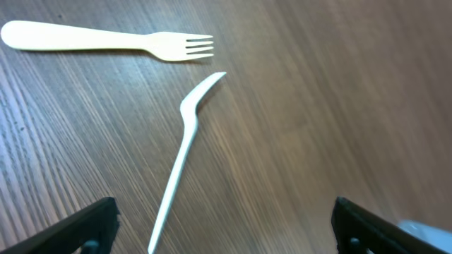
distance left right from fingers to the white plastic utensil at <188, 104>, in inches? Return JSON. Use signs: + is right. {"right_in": -1.3}
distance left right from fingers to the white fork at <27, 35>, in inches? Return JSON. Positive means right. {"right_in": -6.1}
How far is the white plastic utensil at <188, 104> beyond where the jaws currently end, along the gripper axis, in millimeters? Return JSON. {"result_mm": 126}
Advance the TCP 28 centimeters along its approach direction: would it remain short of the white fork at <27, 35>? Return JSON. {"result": false}
